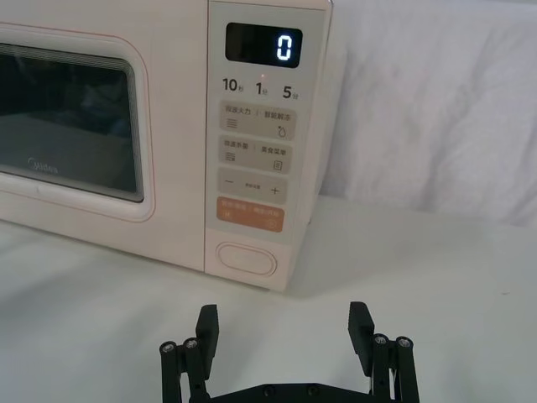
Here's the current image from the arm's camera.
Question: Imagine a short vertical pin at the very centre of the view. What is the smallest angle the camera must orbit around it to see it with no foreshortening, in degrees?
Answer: 27

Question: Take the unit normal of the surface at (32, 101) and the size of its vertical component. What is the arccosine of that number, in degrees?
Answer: 87

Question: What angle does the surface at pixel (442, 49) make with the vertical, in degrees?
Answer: 2

